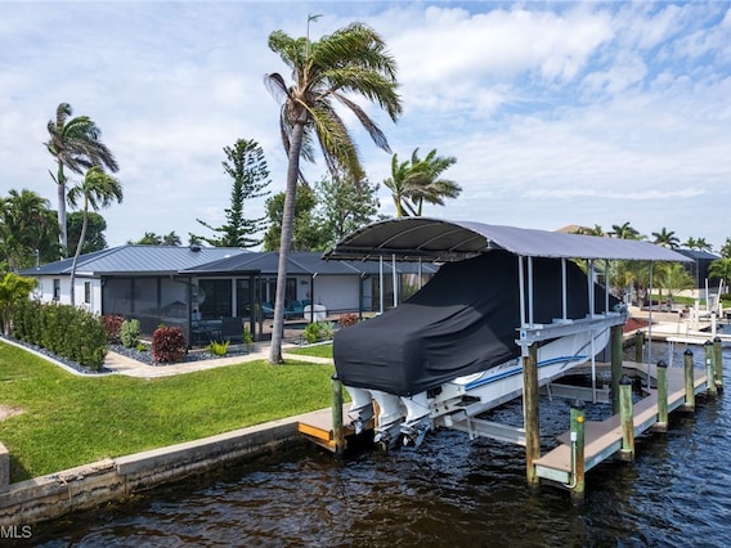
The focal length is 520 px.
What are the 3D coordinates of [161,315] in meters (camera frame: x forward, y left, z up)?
(18.22, 7.19, -1.47)

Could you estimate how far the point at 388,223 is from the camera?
9.35m

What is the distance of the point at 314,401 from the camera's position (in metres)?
11.2

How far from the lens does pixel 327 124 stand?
43.9 feet

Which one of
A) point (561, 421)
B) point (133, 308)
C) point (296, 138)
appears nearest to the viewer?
point (561, 421)

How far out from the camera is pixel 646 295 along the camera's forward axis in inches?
1587

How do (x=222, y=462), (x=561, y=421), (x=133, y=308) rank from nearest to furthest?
(x=222, y=462) → (x=561, y=421) → (x=133, y=308)

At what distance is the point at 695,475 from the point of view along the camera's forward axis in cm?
909

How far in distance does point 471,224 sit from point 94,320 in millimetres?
11056

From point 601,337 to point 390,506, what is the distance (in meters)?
6.61

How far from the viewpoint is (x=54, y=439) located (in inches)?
325

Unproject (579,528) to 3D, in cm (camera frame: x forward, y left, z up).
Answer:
(719, -293, -347)

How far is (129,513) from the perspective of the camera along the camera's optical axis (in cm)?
727

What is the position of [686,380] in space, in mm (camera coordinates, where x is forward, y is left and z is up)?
(12095, -7351, -2431)

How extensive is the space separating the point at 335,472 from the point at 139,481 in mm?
3087

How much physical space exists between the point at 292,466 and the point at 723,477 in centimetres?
738

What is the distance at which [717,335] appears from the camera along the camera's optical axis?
2444cm

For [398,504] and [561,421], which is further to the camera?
[561,421]

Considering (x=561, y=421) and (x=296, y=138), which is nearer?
(x=561, y=421)

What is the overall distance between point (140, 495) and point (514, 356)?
20.1 feet

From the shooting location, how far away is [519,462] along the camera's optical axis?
9417 mm

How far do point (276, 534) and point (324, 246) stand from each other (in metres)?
35.1

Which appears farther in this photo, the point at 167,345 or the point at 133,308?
the point at 133,308
